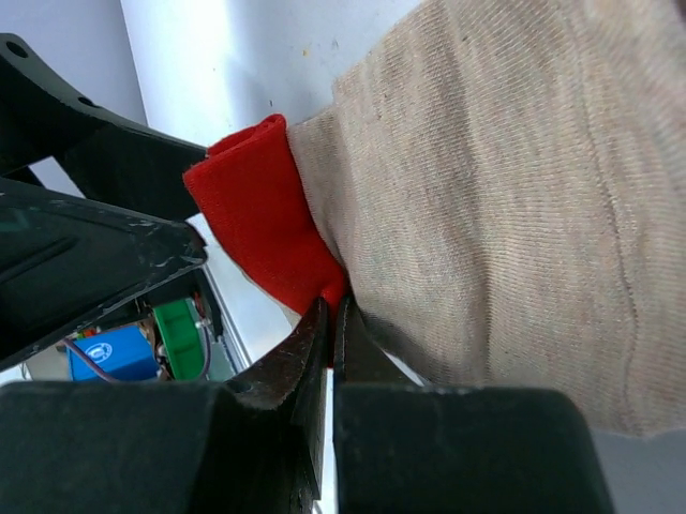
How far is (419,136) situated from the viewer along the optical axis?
0.284ft

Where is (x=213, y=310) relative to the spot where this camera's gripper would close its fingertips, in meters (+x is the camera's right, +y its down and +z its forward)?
(-0.155, 0.046, 0.341)

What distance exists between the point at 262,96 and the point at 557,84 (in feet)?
0.491

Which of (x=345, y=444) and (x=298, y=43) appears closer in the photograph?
(x=345, y=444)

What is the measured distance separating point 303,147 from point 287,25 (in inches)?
2.05

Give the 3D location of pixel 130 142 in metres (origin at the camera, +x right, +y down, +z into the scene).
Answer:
(-0.095, -0.048, 0.179)

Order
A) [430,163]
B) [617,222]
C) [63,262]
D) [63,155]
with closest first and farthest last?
[617,222] → [430,163] → [63,262] → [63,155]

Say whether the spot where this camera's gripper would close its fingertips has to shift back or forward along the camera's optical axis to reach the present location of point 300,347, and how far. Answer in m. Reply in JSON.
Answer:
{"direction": "back", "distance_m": 0.053}

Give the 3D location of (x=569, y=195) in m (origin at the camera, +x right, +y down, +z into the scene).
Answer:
(0.034, -0.009, 0.066)

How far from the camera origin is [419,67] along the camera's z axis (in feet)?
0.275

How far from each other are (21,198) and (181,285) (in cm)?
43.8

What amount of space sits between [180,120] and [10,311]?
29.5 cm

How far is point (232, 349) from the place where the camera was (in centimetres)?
47.5

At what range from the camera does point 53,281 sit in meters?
0.127

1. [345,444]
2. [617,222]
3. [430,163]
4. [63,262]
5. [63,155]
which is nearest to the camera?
[345,444]

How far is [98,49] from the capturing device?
1.920 ft

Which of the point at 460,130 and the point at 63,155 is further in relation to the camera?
the point at 63,155

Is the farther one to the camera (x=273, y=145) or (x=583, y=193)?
(x=273, y=145)

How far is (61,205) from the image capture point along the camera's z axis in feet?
0.385

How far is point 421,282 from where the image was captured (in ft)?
0.322

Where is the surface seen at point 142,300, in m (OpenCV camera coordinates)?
(-0.256, 0.056, 0.511)

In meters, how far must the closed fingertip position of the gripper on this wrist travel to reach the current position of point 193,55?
0.222

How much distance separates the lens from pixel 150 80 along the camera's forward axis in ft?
1.595

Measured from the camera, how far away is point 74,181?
190 mm

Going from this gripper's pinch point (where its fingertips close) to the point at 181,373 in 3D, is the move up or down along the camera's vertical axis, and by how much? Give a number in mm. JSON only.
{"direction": "down", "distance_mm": 223}

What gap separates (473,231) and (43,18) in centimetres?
68.7

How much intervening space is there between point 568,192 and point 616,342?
2.4 centimetres
